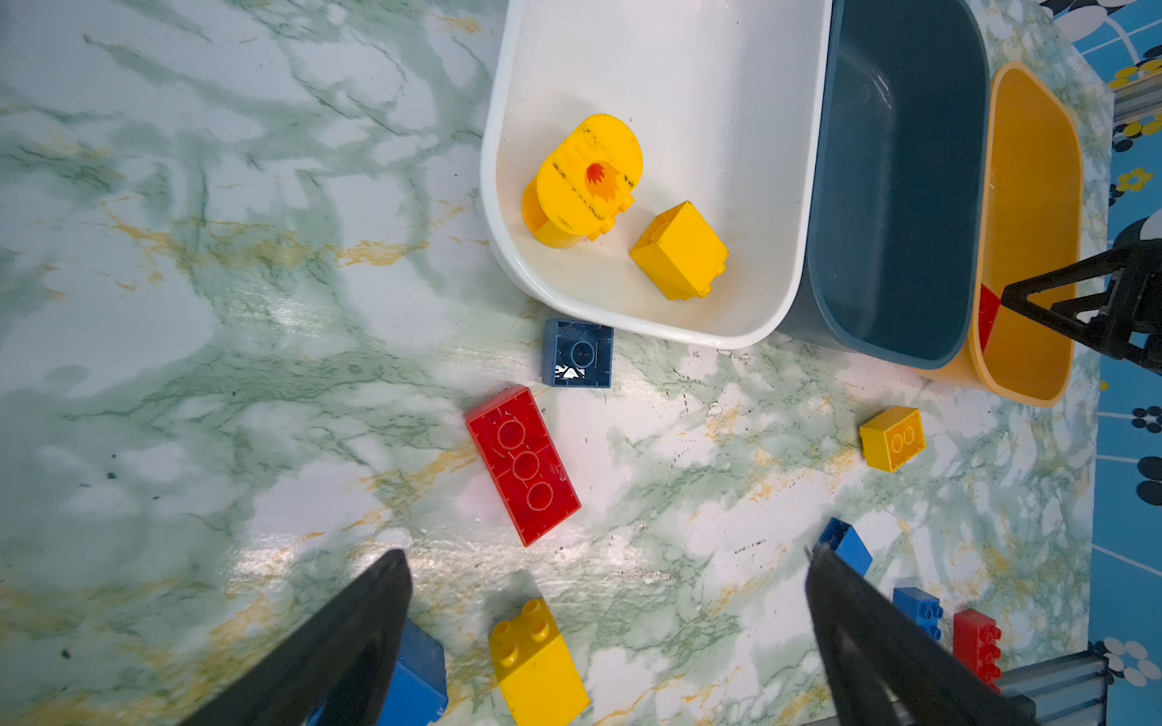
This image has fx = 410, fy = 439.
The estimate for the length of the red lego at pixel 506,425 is 2.6 inches.
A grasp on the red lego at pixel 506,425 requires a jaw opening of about 1.2 inches.
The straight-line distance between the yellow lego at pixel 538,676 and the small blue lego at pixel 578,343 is 5.7 inches.
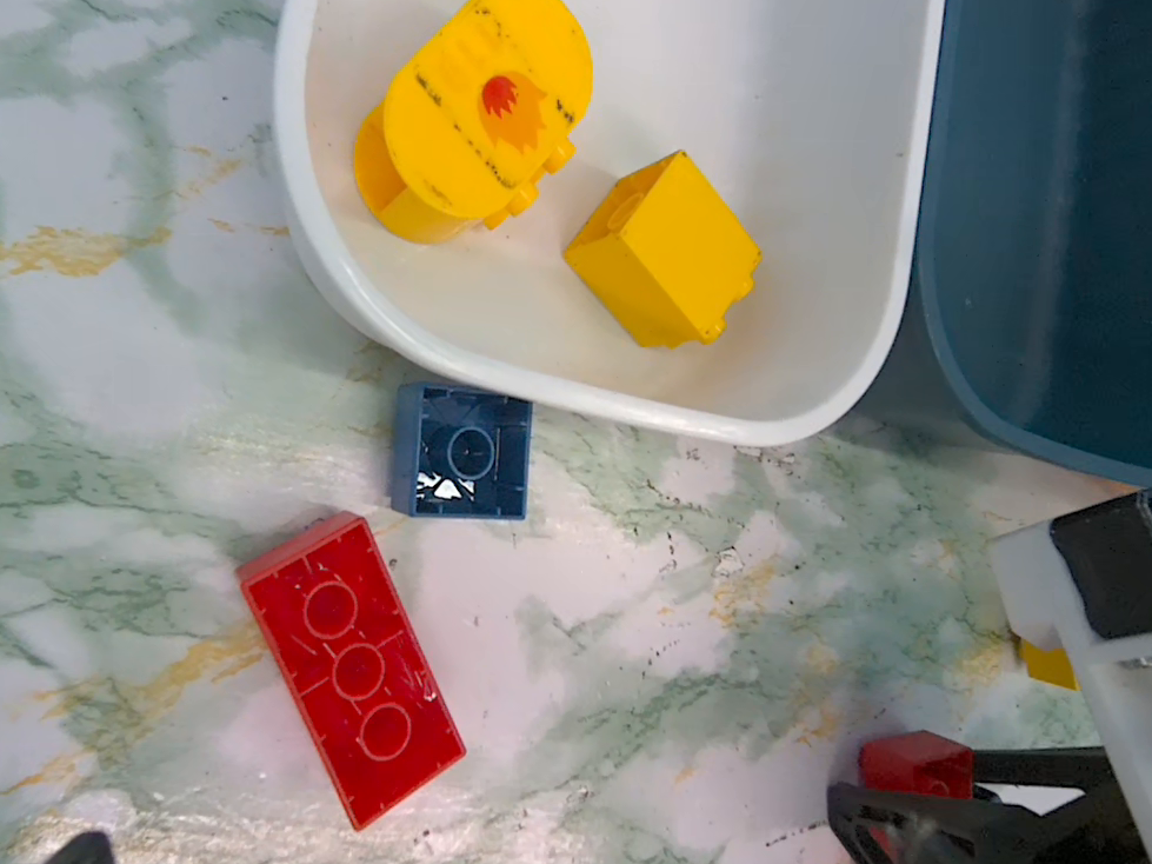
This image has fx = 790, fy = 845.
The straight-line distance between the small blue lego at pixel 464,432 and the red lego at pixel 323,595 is 2.1 inches.
